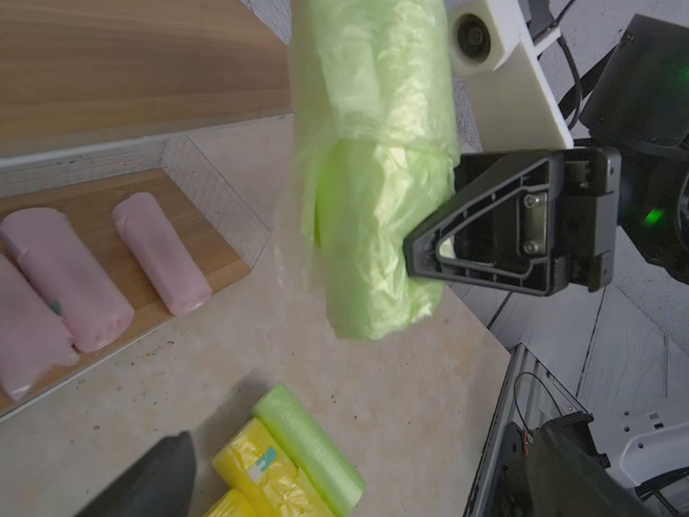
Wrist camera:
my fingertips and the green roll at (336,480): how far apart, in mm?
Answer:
roughly 294 millimeters
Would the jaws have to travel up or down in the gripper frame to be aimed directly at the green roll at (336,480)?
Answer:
To aim directly at the green roll at (336,480), the end effector must shift, in its own frame, down.
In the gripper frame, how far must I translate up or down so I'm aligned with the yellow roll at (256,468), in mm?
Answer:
Roughly 213 millimeters down.
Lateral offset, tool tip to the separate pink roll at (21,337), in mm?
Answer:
For the separate pink roll at (21,337): 240 millimeters left.
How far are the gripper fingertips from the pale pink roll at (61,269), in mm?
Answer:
The fingertips are 329 millimeters from the pale pink roll at (61,269).
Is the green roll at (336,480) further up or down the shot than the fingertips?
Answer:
In the shot, the green roll at (336,480) appears further down.
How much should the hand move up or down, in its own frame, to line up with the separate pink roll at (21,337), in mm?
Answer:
In the end effector's frame, the vertical correction needed to align with the separate pink roll at (21,337) is 94 millimeters down.
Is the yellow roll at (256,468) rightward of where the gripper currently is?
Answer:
No
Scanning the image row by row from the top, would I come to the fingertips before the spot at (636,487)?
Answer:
Yes.
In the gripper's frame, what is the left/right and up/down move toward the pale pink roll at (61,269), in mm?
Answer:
Aligning the claw with the pale pink roll at (61,269) in the gripper frame takes 245 millimeters left and 76 millimeters down.
